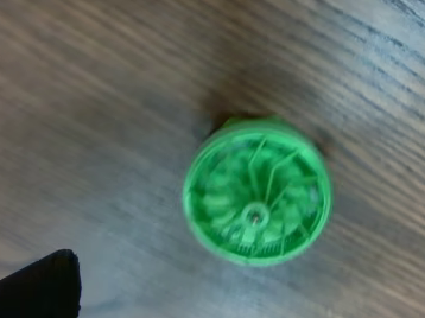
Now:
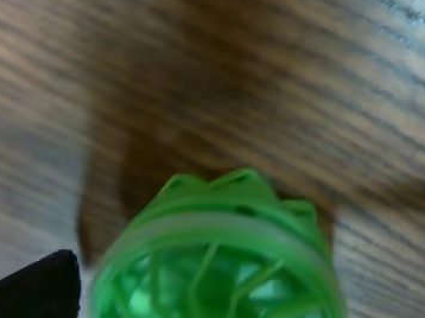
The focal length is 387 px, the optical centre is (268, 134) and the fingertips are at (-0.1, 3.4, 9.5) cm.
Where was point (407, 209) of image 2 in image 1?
[368, 146]
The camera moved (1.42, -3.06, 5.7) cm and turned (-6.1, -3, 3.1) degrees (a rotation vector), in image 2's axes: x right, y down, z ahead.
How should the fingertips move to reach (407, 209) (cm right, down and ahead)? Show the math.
In image 1: (368, 146)
Lens distortion: small
Corrected for the turn = (368, 146) rotated by (6.1, 3, -3.1) degrees = (390, 99)
Disparity in y = 99 - 209 = -110 px
Pixels from centre = 99 - 134 = -35 px
Depth = (focal length · move down - pixels from centre · move ahead) / disparity = (387 · (-3.06) - (-35) · 5.7) / (-110) = (-1184.22 - (-199.5)) / (-110) = -984.72 / (-110) = 9.0 cm
Right of the camera = (x - centre x) · depth / focal length = (407 - 268) · 9.0 / 387 = 3.2 cm
Down from the camera = (y - centre y) · depth / focal length = (209 - 134) · 9.0 / 387 = 1.7 cm
From the fingertips = (right, down, depth) - fingertips = (3.2, 1.7, 9.0) - (-0.1, 3.4, 9.5) = (3.3, -1.7, -0.5) cm
Would the fingertips close on that exact spot? maybe
